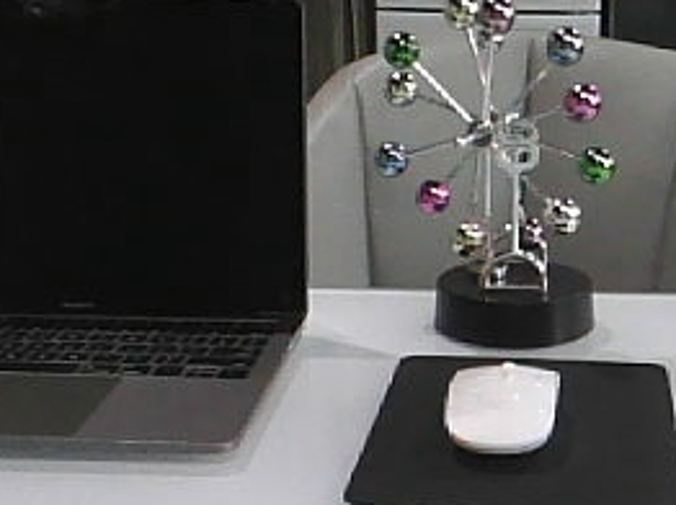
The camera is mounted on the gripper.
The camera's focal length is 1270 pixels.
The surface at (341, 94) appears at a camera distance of 104.9 cm.
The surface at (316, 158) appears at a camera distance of 99.3 cm.
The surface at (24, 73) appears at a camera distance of 83.1 cm.
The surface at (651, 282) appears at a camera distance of 100.4 cm.
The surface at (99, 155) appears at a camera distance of 83.1 cm.
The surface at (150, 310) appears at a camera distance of 83.8 cm.
